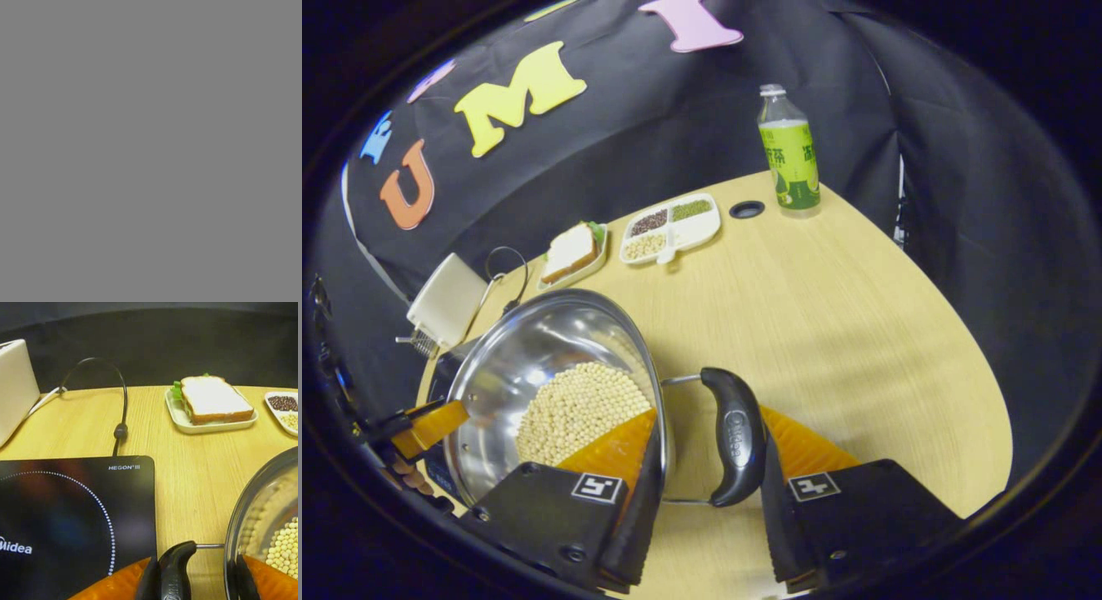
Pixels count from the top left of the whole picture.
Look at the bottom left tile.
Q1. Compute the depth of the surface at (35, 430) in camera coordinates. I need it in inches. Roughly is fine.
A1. roughly 16 inches

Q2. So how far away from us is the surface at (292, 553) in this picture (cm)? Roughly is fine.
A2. roughly 17 centimetres

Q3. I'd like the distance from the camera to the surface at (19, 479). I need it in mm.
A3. roughly 254 millimetres

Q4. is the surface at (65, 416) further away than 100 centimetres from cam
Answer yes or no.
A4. no

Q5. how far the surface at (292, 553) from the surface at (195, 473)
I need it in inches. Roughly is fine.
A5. roughly 6 inches

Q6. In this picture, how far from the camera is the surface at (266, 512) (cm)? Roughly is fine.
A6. roughly 19 centimetres

